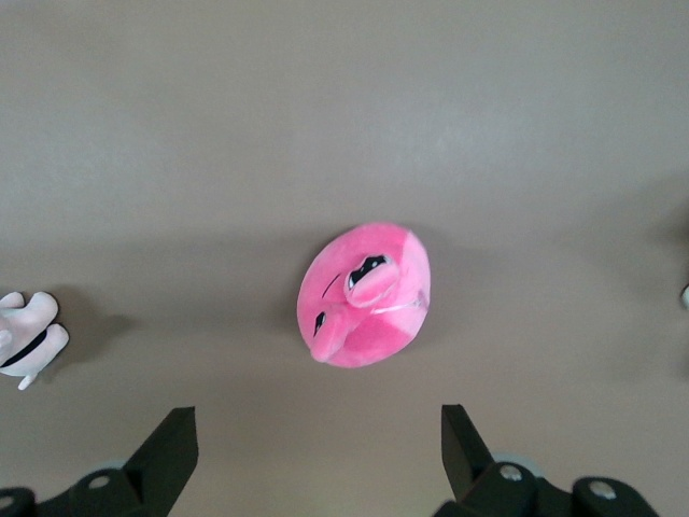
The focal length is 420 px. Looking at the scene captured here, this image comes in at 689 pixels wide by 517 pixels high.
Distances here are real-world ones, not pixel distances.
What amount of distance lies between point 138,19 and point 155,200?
0.772 feet

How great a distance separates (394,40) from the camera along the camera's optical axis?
523 mm

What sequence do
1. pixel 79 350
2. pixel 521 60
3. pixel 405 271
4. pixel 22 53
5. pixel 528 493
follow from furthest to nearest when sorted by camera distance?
pixel 79 350 > pixel 22 53 > pixel 521 60 > pixel 405 271 > pixel 528 493

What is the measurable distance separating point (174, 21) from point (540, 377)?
2.291ft

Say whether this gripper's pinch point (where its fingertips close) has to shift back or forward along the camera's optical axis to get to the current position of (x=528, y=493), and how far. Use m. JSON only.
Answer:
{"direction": "back", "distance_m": 0.067}

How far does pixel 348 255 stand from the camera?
48.3 cm

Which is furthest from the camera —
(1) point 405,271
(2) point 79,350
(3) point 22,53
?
(2) point 79,350

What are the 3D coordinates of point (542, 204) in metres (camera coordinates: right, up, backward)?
(0.258, 0.074, -0.549)

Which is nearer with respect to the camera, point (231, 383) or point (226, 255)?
point (226, 255)

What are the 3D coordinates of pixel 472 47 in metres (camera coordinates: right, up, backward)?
(0.157, 0.266, -0.519)

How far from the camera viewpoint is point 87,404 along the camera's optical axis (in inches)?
25.81

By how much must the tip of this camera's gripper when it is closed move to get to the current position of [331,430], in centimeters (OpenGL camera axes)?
(-1.4, -20.0, -47.2)

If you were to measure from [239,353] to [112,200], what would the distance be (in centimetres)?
28.5

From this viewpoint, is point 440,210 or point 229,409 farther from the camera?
point 229,409

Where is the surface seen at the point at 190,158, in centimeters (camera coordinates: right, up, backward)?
(-21.6, 13.9, -57.0)

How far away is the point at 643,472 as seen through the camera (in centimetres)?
61.3

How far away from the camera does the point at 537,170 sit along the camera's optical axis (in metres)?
0.54

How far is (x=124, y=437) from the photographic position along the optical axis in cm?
66.3

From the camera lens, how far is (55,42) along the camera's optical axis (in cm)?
55.3

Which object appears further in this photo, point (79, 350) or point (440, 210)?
point (79, 350)

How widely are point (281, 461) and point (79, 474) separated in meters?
0.34

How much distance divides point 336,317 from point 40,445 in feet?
1.98

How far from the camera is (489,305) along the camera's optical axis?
1.908ft

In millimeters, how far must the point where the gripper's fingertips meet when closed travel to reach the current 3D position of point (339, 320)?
266

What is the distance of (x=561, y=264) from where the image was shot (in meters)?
0.56

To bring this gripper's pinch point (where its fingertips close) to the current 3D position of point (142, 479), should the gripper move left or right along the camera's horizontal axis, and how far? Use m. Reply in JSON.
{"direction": "left", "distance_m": 0.045}

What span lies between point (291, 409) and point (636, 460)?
0.52m
